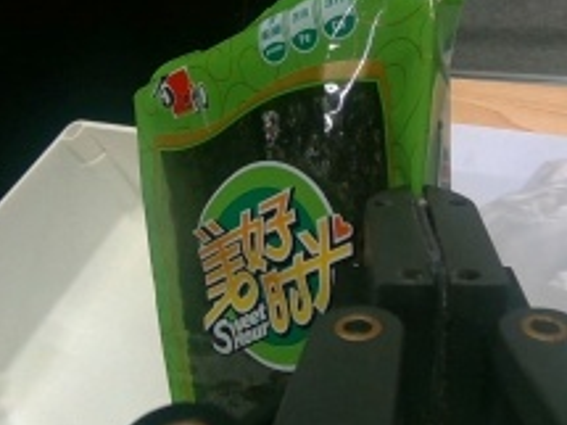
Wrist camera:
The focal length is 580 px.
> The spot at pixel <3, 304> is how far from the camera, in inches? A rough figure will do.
Approximately 16 in
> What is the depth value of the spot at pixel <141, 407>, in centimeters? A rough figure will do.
Approximately 35 cm
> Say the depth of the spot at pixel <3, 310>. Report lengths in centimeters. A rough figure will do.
Approximately 42 cm
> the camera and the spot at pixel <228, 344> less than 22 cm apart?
Yes
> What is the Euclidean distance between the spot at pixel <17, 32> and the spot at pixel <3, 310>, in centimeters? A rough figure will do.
Approximately 81 cm
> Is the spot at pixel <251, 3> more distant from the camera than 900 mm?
Yes
